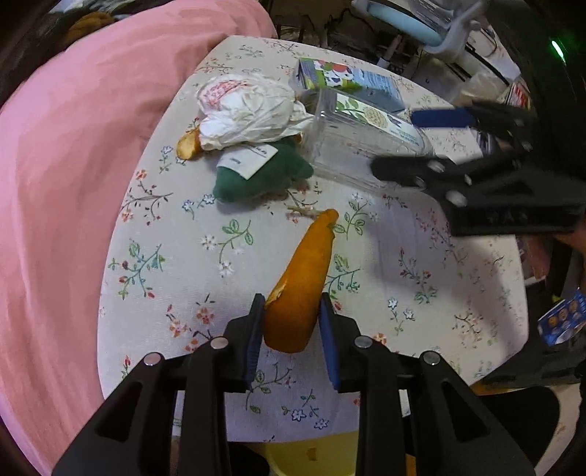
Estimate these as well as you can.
- Judging by depth only, is the point at (x=401, y=74) nearer to the viewer than the point at (x=244, y=257)?
- no
- I want the depth gap: how far behind the point at (x=456, y=316) is the point at (x=484, y=267)? (Unit: meters) Roughly is fine.
- 0.03 meters
- The point at (x=204, y=241) — depth? (Unit: meters) Roughly is fine.
- 0.14 meters
- Depth check: which is nearer the camera, the point at (x=446, y=285) or the point at (x=150, y=199)?
- the point at (x=150, y=199)
